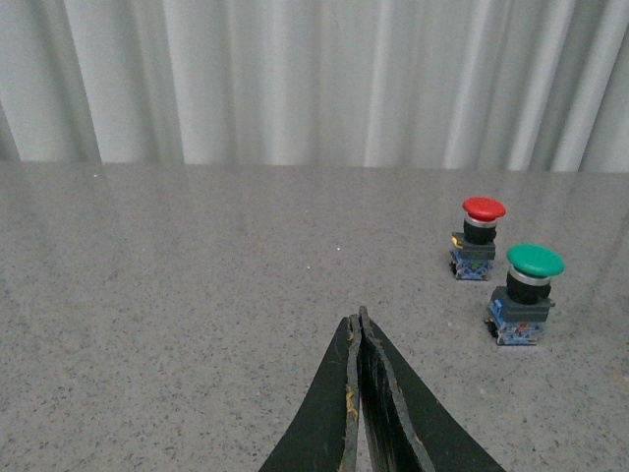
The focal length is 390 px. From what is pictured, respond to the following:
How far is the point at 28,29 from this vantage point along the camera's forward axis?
1.974ft

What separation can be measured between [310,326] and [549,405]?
0.178 metres

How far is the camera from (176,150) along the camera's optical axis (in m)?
0.702

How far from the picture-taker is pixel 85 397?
0.260m

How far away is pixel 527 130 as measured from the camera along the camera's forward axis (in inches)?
25.72

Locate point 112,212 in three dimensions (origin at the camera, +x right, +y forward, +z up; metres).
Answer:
(-0.268, 0.519, 0.038)

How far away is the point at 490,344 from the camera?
308 mm

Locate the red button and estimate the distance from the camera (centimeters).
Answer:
[479,239], 36.6 centimeters

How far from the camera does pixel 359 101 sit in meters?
0.645

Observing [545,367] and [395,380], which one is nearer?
[395,380]

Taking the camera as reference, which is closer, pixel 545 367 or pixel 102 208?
pixel 545 367

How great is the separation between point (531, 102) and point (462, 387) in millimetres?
551

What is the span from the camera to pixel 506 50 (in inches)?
24.15

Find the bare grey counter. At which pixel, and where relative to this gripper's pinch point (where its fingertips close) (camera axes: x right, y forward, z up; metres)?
(178, 325), offset (-0.121, 0.222, -0.048)

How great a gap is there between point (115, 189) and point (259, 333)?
411 mm

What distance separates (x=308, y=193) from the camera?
1.925ft

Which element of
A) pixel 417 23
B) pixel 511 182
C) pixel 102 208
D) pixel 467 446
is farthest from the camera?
pixel 511 182

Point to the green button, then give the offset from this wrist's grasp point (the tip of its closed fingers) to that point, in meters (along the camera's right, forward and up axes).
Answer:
[526,296], offset (0.147, 0.185, -0.019)

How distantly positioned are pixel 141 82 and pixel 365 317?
0.696 m

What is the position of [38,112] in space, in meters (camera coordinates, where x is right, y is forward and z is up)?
(-0.465, 0.656, 0.218)
